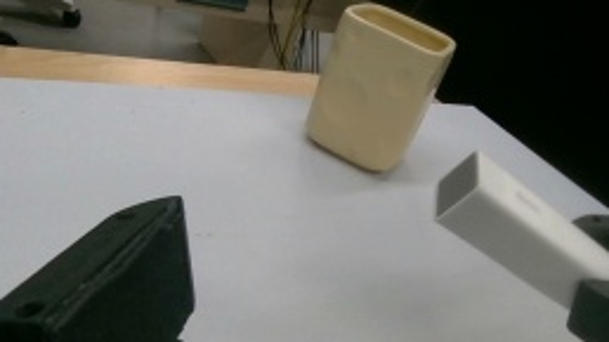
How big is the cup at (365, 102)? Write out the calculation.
Physical span ≈ 12.9 cm
Edges: (341, 156), (406, 16)
Apparent span = √((406 − 341)² + (156 − 16)²) = 154 px
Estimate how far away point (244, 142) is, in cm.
38.5
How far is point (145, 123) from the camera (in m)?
0.355
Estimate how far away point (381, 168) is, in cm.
41.2
